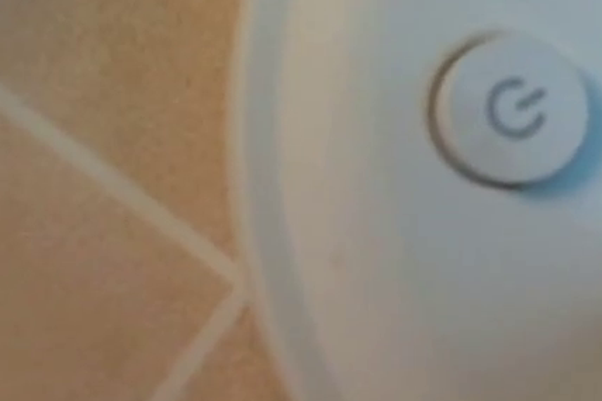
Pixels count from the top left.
<question>distance camera the power button
A rough figure will do.</question>
<answer>12 cm.</answer>
<question>Is the power button more than 3 cm wide, edge to edge?</question>
<answer>No.</answer>
